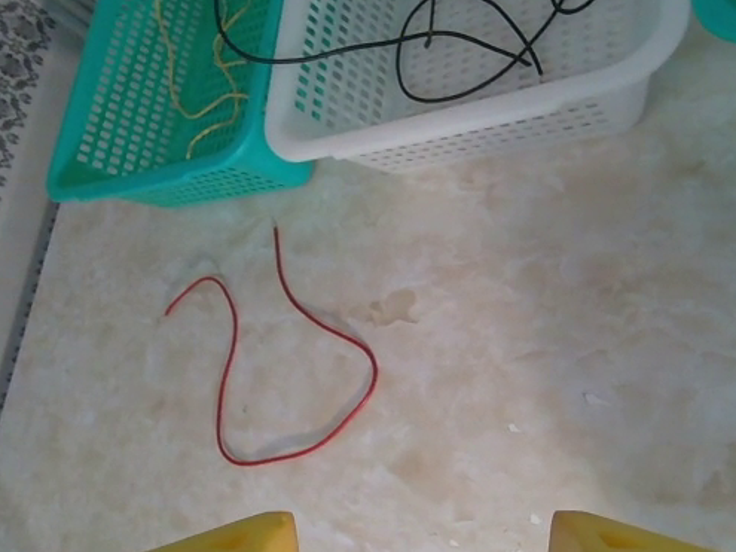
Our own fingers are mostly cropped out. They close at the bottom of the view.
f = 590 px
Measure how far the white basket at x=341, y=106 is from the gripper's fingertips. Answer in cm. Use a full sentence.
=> The straight-line distance between the gripper tips and the white basket is 39.8 centimeters.
